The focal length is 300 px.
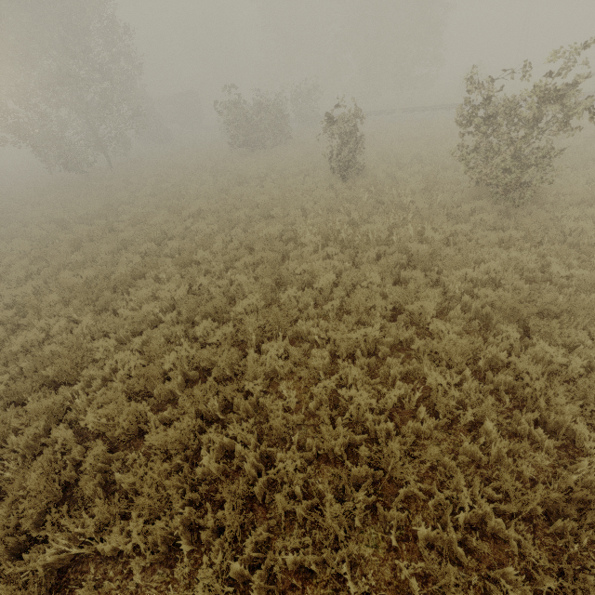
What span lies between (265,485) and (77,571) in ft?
8.28

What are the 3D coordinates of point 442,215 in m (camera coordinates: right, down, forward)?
(4.56, -2.59, 9.38)

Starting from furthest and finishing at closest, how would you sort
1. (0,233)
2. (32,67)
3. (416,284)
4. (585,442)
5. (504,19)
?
(504,19)
(32,67)
(0,233)
(416,284)
(585,442)

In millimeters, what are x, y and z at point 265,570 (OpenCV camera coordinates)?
(-362, 3083, 3361)

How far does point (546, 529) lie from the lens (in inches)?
134

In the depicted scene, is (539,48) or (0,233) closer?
(0,233)

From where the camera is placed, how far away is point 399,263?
809 cm

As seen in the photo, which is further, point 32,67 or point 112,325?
point 32,67

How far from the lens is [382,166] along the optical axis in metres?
14.7

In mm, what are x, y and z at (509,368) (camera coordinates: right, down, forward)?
(3392, 1136, 4750)

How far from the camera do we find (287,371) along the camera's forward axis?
224 inches

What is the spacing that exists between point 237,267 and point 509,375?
280 inches

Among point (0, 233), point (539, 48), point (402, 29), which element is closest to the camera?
point (0, 233)

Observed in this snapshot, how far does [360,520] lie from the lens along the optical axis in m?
3.75

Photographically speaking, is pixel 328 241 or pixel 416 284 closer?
pixel 416 284

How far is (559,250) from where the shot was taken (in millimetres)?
6867

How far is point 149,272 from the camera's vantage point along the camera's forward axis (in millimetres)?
9516

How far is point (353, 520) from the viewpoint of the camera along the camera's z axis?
3768mm

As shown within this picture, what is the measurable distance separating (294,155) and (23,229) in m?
16.6

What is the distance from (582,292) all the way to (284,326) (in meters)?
6.16

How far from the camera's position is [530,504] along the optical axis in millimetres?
3268
